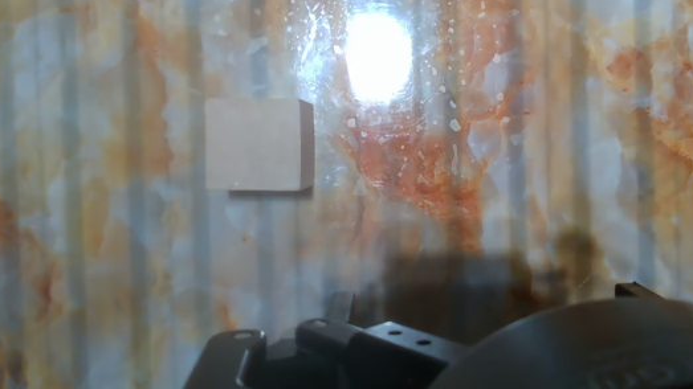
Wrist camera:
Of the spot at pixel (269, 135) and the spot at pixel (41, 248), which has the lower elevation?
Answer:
the spot at pixel (41, 248)
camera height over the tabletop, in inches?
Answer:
approximately 16.8 in
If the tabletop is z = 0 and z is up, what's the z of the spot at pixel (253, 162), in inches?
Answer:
approximately 2.4 in
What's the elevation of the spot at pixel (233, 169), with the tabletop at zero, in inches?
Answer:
approximately 2.3 in
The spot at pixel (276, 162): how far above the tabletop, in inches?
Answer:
approximately 2.4 in
